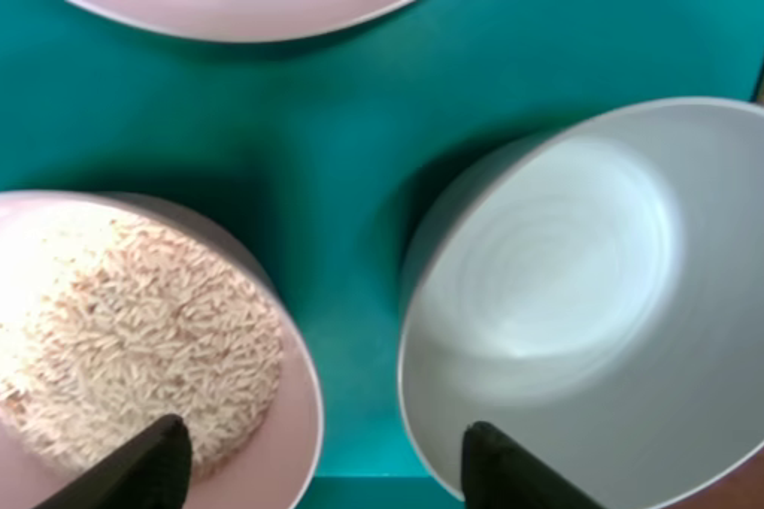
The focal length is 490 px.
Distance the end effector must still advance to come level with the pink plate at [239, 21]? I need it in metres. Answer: It's 0.061 metres.
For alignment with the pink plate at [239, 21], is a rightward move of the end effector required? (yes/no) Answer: No
